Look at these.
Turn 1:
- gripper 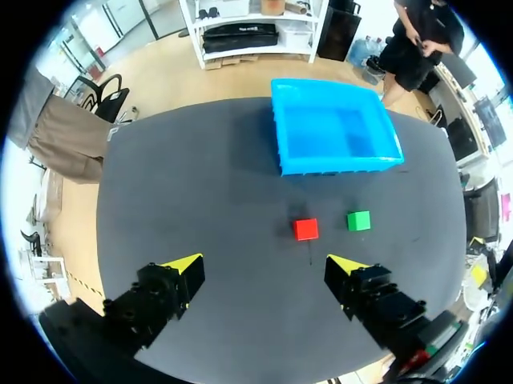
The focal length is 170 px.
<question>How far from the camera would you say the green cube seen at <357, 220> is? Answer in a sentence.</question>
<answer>The green cube seen at <357, 220> lies at roughly 23.8 cm from the camera.</answer>
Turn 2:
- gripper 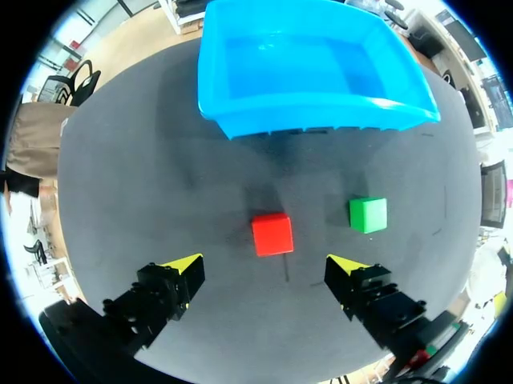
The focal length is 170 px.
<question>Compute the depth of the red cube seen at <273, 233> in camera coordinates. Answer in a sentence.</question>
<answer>The red cube seen at <273, 233> is at a depth of 13.1 cm.</answer>
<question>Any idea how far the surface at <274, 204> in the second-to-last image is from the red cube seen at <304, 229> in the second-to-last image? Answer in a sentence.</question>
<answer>As the crow flies, the surface at <274, 204> in the second-to-last image to the red cube seen at <304, 229> in the second-to-last image is 6.6 cm.</answer>
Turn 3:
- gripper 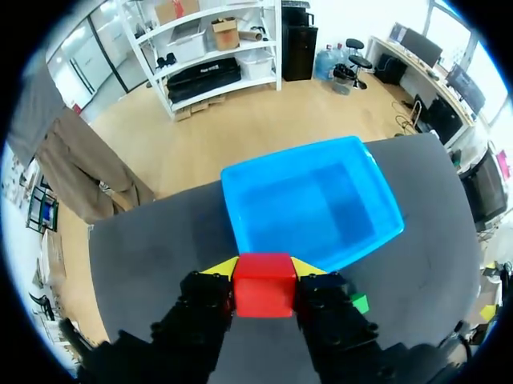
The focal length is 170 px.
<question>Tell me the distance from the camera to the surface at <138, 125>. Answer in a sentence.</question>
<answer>The camera sees the surface at <138, 125> at a depth of 144.2 cm.</answer>
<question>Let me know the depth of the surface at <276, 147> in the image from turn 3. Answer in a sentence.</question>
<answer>The surface at <276, 147> in the image from turn 3 has a depth from the camera of 118.2 cm.</answer>
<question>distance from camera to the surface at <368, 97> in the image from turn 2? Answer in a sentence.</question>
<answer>The camera depth at the surface at <368, 97> in the image from turn 2 is 8.3 cm.</answer>
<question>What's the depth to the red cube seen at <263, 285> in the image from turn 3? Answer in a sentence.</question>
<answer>The estimated depth of the red cube seen at <263, 285> in the image from turn 3 from the camera is 8.3 cm.</answer>
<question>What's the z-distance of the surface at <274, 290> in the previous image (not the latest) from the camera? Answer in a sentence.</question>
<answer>From the look of it, the surface at <274, 290> in the previous image (not the latest) is 16.1 cm from the camera.</answer>
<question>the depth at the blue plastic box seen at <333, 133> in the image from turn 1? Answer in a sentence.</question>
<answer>The range from the camera to the blue plastic box seen at <333, 133> in the image from turn 1 is 29.6 cm.</answer>
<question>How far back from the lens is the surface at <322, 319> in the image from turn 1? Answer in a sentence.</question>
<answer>From the lens, the surface at <322, 319> in the image from turn 1 is about 23.1 cm away.</answer>
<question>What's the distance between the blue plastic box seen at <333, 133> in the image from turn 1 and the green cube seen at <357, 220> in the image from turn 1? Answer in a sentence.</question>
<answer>The actual distance between the blue plastic box seen at <333, 133> in the image from turn 1 and the green cube seen at <357, 220> in the image from turn 1 is close to 17.3 cm.</answer>
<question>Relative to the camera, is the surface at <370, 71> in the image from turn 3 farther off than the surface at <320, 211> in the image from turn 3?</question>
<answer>yes</answer>
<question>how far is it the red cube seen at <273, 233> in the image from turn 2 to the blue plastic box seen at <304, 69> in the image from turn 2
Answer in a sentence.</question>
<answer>The vector from the red cube seen at <273, 233> in the image from turn 2 to the blue plastic box seen at <304, 69> in the image from turn 2 has a length of 17.9 cm.</answer>
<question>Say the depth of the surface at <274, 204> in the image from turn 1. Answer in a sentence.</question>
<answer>In camera coordinates, the surface at <274, 204> in the image from turn 1 has a depth of 27.4 cm.</answer>
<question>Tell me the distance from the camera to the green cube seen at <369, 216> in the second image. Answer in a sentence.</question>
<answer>The camera is separated from the green cube seen at <369, 216> in the second image by 12.9 cm.</answer>
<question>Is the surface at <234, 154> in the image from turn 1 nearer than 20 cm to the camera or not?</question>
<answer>no</answer>
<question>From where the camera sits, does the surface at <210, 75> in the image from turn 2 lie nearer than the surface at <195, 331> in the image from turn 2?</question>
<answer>yes</answer>
